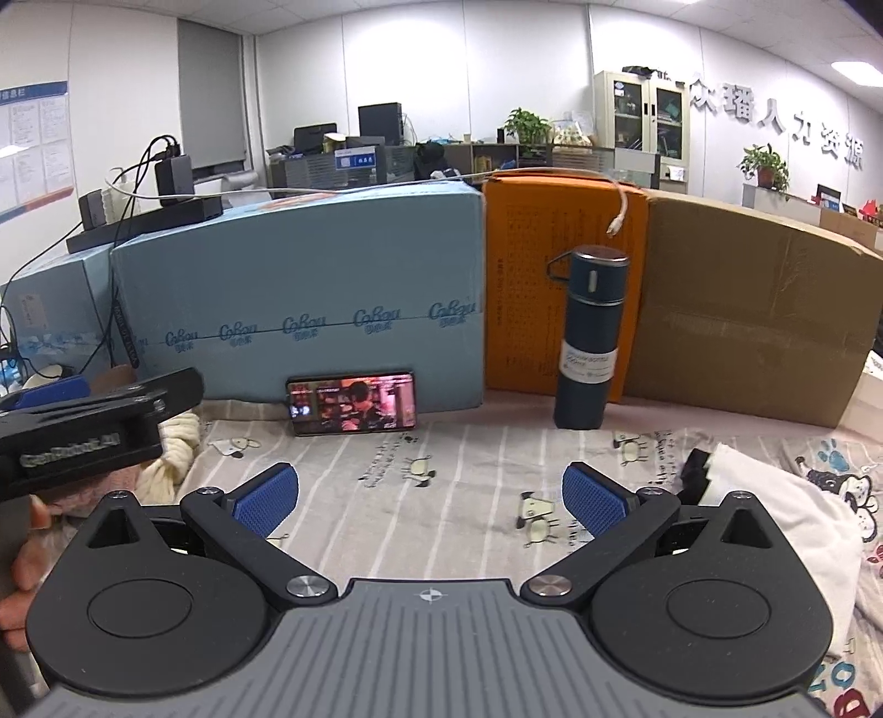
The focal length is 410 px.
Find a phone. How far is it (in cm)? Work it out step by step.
Pixel: (378, 402)
Edge pixels: (289, 407), (415, 400)
Apparent span = sqrt((415 - 289)**2 + (407 - 400)**2) = 126 px
Actual span ~ 15.8 cm
Depth = focal length * actual span / apparent span = 410 * 15.8 / 126 = 51.4 cm
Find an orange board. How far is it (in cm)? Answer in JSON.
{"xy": [538, 215], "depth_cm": 45.1}
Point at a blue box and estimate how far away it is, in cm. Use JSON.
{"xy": [369, 280], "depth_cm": 44.1}
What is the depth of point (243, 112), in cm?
371.9
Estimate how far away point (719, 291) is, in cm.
42.1
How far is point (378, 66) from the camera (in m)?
3.600
